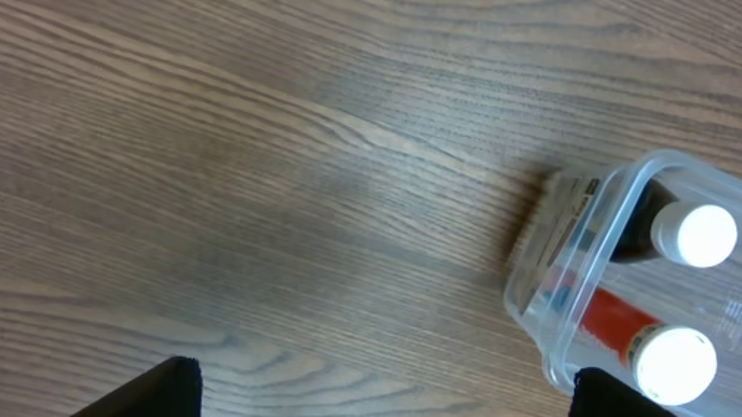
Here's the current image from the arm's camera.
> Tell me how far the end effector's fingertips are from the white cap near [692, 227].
~0.19 metres
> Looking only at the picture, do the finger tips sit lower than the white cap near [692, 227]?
yes
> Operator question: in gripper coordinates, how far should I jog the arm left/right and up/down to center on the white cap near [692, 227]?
right by 0.14 metres / down by 0.03 metres
